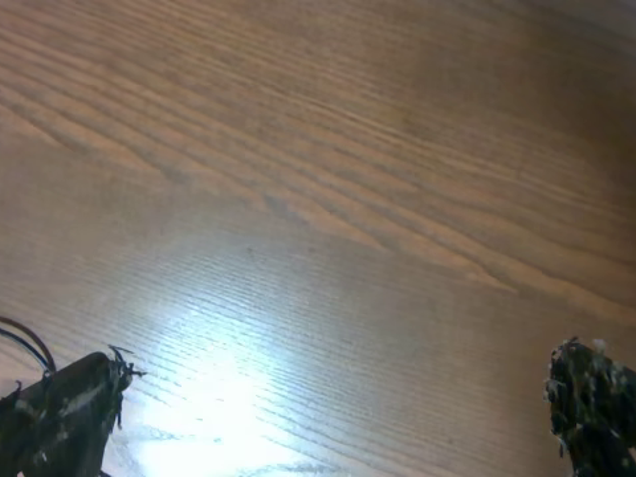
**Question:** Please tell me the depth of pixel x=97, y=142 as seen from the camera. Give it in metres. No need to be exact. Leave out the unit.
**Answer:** 0.34

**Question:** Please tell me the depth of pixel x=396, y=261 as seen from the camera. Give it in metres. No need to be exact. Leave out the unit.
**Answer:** 0.33

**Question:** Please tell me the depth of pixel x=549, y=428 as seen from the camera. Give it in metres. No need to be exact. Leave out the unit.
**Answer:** 0.34

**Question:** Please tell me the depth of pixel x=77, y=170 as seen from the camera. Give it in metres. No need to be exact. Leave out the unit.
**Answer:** 0.34

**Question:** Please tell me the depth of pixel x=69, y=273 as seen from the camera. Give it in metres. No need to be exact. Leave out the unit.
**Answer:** 0.34

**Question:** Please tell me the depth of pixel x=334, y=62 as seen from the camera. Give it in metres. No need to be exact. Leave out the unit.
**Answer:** 0.33

